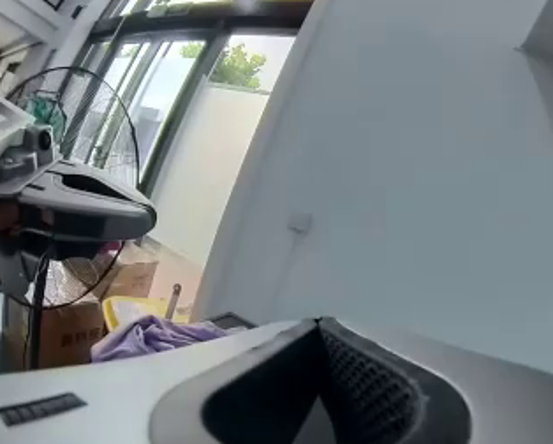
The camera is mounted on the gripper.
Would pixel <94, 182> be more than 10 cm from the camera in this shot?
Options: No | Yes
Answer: Yes
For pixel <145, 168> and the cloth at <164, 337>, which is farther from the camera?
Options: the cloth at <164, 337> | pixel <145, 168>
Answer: pixel <145, 168>
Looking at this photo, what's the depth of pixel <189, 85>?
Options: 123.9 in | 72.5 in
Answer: 72.5 in
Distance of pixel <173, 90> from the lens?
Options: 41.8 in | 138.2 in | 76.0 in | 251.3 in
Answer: 76.0 in
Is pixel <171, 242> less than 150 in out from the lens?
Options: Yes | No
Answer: Yes
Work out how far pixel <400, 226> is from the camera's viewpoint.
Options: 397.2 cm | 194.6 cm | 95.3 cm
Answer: 95.3 cm
